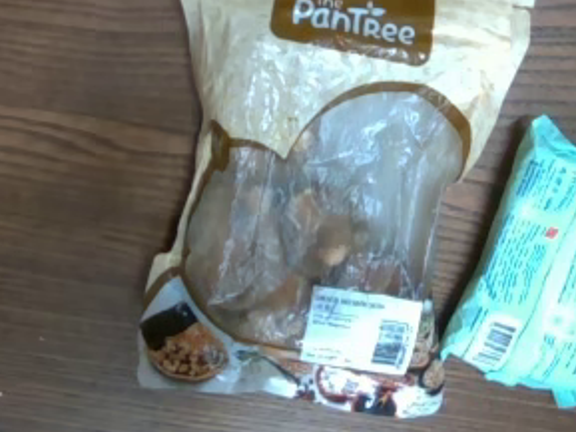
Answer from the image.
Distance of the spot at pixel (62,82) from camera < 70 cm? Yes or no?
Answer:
Yes
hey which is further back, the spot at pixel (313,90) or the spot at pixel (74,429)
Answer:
The spot at pixel (74,429)
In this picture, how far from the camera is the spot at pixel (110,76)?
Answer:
30.6 cm
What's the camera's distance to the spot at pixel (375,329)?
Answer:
29.0 cm
